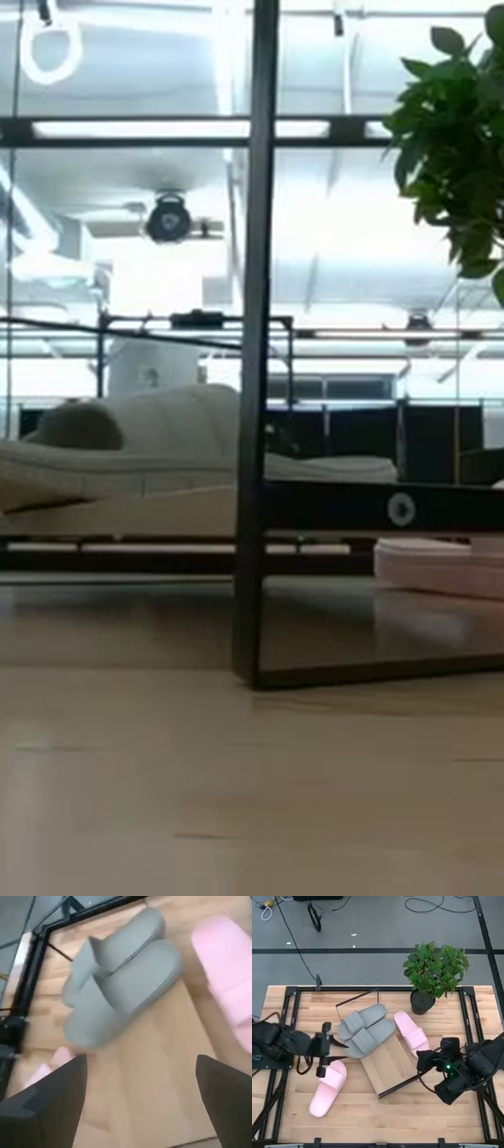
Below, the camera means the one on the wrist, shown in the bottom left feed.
Is the pink slide at (251, 994) rightward of where the gripper currently is? Answer yes or no.
=> Yes.
What's the depth to the pink slide at (251, 994)? [centimeters] Leave out the unit.
=> 30.1
